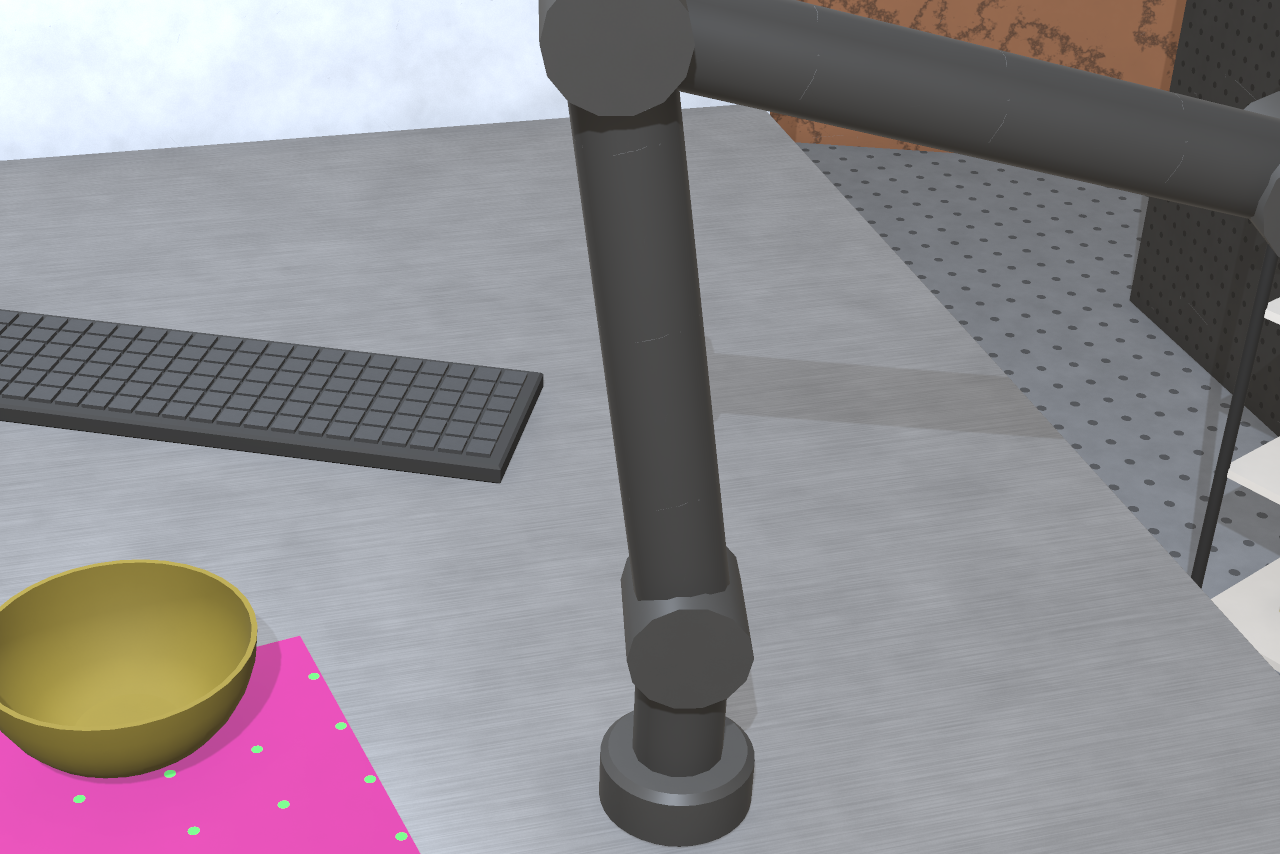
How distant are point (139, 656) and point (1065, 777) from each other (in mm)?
508

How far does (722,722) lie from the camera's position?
0.941 meters

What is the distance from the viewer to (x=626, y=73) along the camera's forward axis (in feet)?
2.424

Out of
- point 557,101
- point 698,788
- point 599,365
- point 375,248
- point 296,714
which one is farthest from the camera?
point 557,101

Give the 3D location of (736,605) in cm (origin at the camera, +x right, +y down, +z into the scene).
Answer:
(4.6, 8.5, 89.7)

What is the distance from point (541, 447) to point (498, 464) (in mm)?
54

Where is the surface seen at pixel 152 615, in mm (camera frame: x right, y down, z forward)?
(-269, 104, 1040)

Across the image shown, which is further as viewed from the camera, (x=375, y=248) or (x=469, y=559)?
(x=375, y=248)

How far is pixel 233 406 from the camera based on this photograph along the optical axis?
1270 millimetres

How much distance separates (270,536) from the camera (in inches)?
46.08

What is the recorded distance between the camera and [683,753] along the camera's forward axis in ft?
3.067

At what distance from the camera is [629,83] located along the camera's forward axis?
74.1 cm

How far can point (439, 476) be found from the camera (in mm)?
1236

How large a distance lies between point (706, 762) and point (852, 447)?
1.284ft

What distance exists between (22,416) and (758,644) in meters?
0.532

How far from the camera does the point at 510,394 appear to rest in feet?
4.254

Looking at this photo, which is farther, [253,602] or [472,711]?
[253,602]
